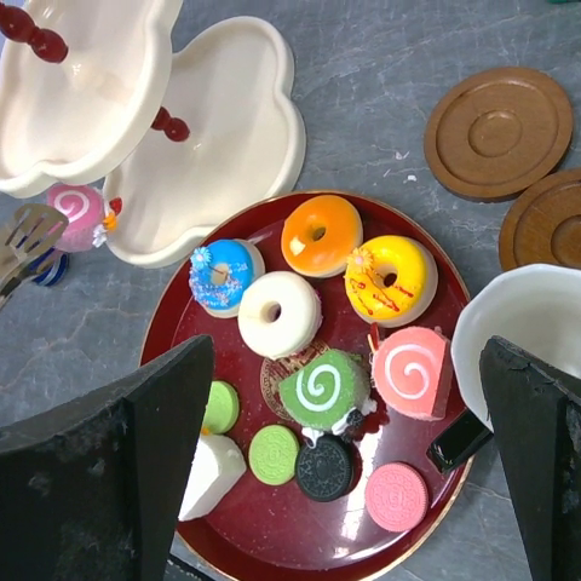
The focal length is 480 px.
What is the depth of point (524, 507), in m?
0.115
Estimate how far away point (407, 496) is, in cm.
31.9
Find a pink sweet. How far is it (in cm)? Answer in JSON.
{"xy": [410, 362], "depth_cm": 31.2}
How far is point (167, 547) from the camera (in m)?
0.114
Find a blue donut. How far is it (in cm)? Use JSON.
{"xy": [217, 297], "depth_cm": 39.3}
